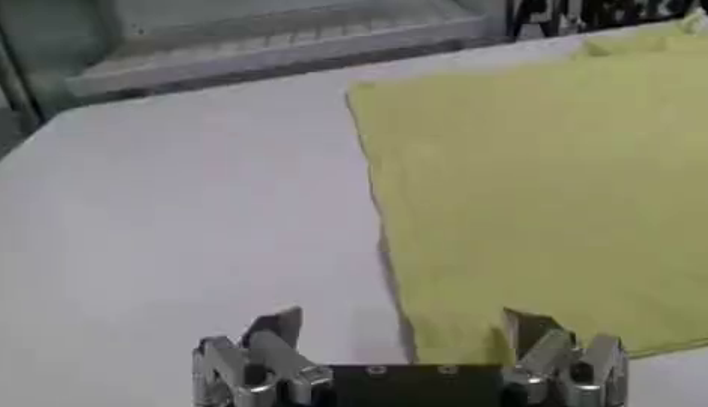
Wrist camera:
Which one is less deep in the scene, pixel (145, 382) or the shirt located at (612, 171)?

Pixel (145, 382).

